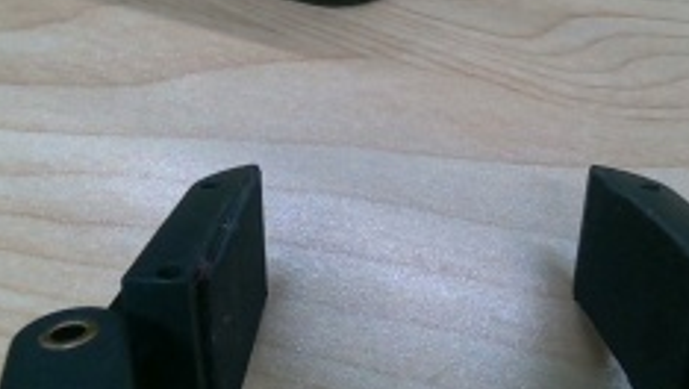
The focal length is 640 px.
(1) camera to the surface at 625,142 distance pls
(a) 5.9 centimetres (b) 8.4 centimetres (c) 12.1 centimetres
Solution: (c) 12.1 centimetres
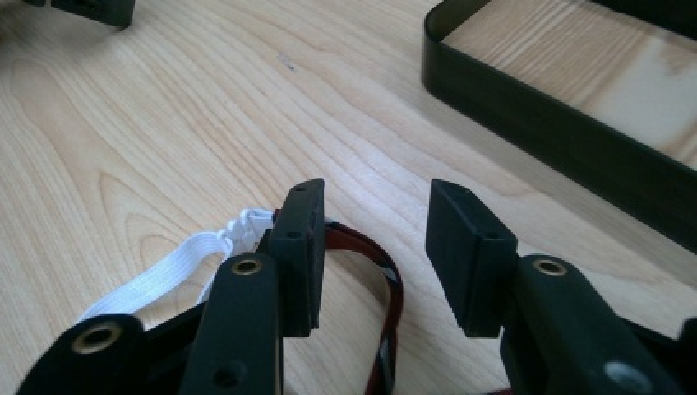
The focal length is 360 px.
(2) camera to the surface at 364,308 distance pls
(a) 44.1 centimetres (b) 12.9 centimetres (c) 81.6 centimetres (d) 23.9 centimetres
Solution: (b) 12.9 centimetres
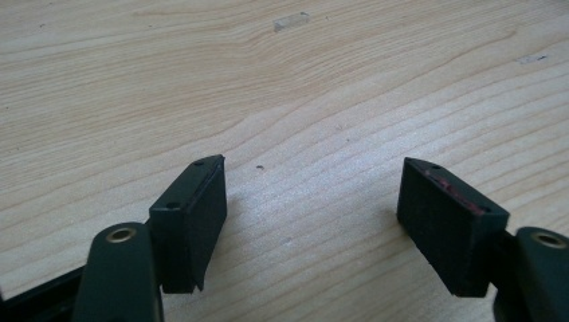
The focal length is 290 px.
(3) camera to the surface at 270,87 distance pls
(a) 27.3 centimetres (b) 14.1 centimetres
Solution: (b) 14.1 centimetres
